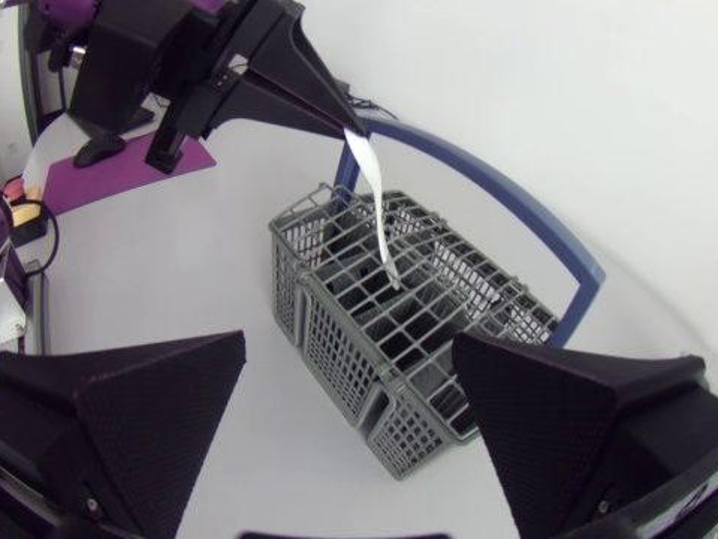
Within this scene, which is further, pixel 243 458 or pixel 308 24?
pixel 308 24

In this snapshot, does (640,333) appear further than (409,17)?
No

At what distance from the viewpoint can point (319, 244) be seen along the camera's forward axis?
27.1 cm

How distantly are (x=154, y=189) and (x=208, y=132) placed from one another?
16.56 inches

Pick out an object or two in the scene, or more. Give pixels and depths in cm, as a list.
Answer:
- thin white plastic utensil (365, 163): 18.5 cm

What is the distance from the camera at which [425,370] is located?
0.203 meters

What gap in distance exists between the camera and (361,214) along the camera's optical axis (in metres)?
0.287

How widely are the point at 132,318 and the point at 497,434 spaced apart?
36.2 cm

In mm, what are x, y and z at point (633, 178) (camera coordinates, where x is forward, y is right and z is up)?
(495, 547, 170)

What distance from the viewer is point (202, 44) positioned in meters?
0.112

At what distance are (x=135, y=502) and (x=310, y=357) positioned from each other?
9.98 inches

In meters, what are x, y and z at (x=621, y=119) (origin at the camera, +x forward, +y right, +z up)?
(0.468, 0.517, 0.284)

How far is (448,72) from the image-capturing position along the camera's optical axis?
0.741 metres

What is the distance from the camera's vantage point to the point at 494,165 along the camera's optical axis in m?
0.753

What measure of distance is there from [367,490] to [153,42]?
30.5cm

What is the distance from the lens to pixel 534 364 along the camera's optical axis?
0.062 metres

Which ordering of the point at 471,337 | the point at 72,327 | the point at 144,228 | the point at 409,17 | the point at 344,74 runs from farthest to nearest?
1. the point at 344,74
2. the point at 409,17
3. the point at 144,228
4. the point at 72,327
5. the point at 471,337

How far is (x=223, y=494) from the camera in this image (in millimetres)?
209
